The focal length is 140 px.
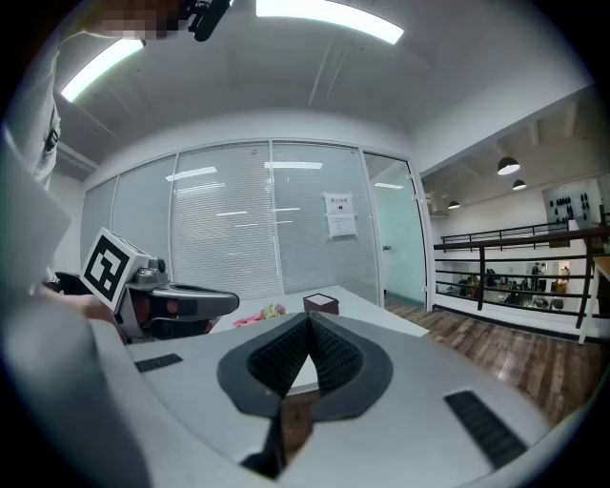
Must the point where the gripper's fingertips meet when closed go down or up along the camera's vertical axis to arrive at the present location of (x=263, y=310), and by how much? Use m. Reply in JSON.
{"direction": "down", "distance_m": 0.356}

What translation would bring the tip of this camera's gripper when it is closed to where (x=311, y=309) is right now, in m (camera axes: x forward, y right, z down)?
(0.710, 0.015, 0.345)

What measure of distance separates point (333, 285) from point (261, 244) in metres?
0.815

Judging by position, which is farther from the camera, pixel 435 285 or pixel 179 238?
pixel 435 285

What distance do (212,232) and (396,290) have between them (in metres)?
2.942

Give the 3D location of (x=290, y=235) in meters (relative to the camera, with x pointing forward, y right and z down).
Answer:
(1.374, -0.188, -0.066)

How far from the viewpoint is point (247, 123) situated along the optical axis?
53.06 inches

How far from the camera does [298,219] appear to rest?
4.600 ft

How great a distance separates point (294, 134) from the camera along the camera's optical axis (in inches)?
57.47

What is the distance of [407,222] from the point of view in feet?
6.594

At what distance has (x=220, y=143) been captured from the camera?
124.6cm

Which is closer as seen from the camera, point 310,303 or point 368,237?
point 310,303

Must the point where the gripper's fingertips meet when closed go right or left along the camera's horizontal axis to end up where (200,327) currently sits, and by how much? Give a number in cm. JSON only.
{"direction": "left", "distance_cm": 12.0}

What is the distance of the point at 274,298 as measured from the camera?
47.78 inches

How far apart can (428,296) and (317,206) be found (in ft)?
6.923

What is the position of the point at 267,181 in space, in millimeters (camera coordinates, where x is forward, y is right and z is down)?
(1361, -429, -617)

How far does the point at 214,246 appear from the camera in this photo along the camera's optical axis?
3.988ft

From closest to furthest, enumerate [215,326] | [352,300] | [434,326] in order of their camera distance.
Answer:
1. [215,326]
2. [352,300]
3. [434,326]

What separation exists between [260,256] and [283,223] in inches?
15.09

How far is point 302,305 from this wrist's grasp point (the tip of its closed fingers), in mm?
976

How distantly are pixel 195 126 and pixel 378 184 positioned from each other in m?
2.534

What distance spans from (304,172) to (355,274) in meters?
1.221

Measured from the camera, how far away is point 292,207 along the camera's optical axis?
4.580 feet

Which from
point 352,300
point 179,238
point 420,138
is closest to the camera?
point 352,300

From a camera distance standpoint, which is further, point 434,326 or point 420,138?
point 420,138

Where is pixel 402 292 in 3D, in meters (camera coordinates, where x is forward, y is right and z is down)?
(2.226, 1.638, 0.873)

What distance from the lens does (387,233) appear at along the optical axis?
2.464m
